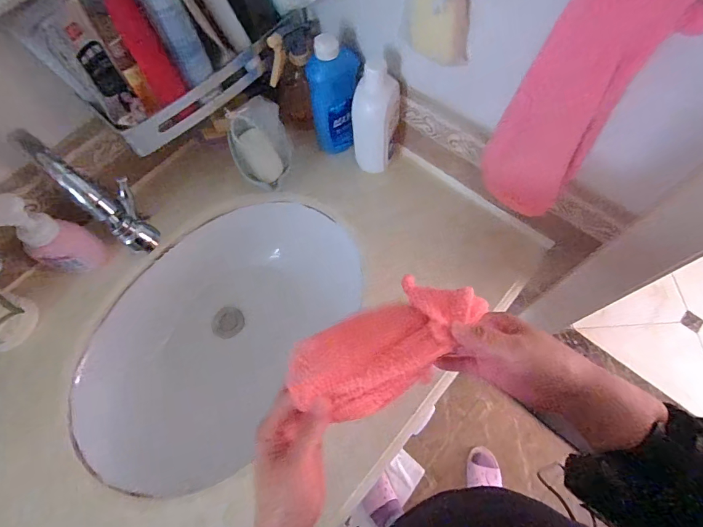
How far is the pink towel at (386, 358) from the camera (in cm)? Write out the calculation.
Edges: (294, 405), (473, 291)
Physical size ~ 18.9 cm
Apparent size = sqrt((473 - 294)**2 + (405 - 291)**2) = 212 px
Focal length ~ 380 px
Distance = focal length * physical size / apparent size = 380 * 18.9 / 212 = 33.9 cm
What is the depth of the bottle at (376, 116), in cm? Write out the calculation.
Edges: (378, 58), (372, 173)
Physical size ~ 16.9 cm
Apparent size = sqrt((378 - 372)**2 + (173 - 58)**2) = 115 px
Distance = focal length * physical size / apparent size = 380 * 16.9 / 115 = 55.8 cm
